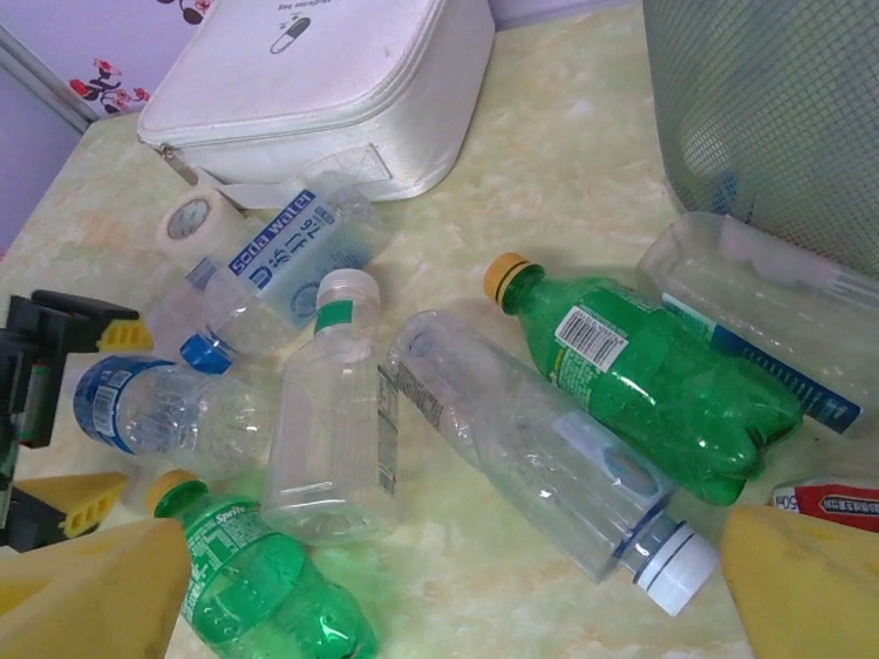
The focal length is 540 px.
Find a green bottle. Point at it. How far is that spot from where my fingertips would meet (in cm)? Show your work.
Where the fingertips would meet: at (453, 539), depth ≈ 9.3 cm
Green bottle: at (646, 371), depth ≈ 22.5 cm
Forward = object depth − fingertip depth = 22.5 − 9.3 = 13.2 cm
Right of the fingertips ≈ 8.4 cm
Down from the fingertips ≈ -1.9 cm
Straight-line distance = √(forward² + right² + down²) = √(13.2² + 8.4² + (-1.9)²) = 15.8 cm
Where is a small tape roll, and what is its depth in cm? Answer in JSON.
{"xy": [192, 220], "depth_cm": 44.0}
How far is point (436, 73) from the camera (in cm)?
36.7
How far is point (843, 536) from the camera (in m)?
0.075
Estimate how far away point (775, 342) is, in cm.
22.0
